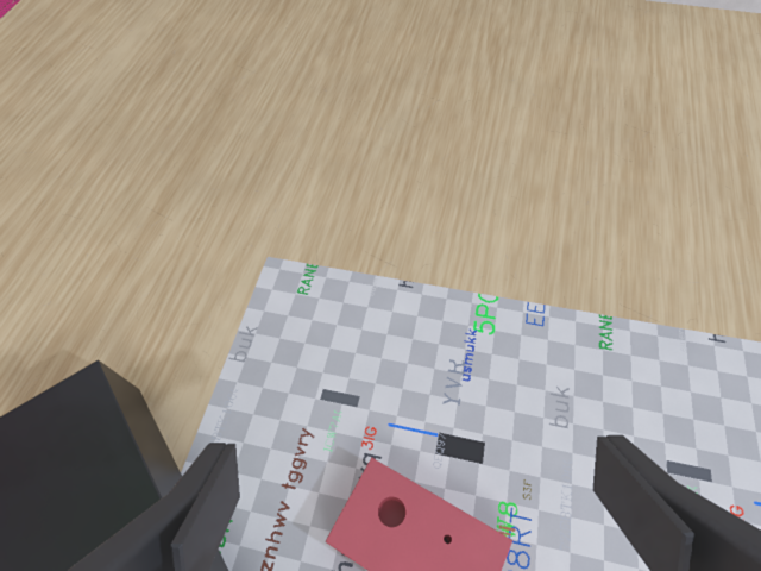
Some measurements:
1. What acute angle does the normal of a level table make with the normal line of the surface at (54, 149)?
0°.
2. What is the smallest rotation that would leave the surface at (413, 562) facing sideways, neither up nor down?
90°.
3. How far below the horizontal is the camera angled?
60°.
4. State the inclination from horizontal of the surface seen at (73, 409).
0°.
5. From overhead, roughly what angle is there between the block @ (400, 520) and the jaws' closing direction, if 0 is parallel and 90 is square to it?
31°.
